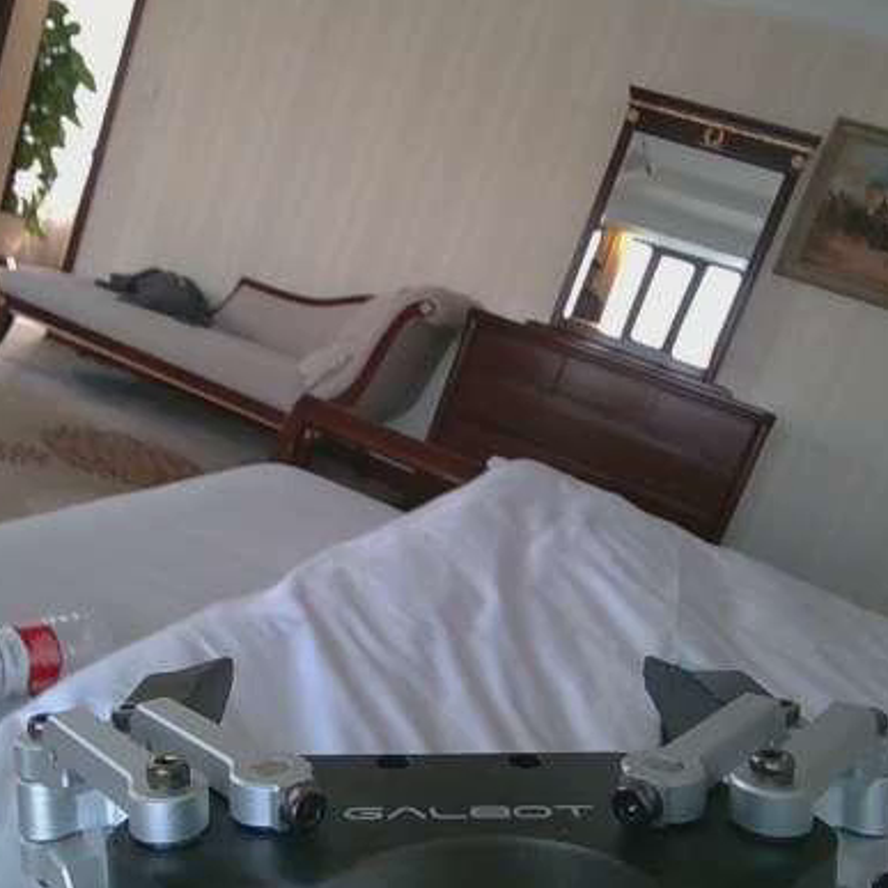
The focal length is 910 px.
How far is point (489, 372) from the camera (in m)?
3.349
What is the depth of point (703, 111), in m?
3.356
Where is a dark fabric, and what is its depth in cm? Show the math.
Position in the image: (161, 290)
Endpoints: (113, 273), (208, 307)
Apparent size = √((208 − 113)² + (307 − 273)²) = 101 px
Actual size ≈ 45.6 cm
Distance = focal length × actual size ÷ apparent size = 910 × 45.6 ÷ 101 = 410.9 cm
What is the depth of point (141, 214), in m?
4.239
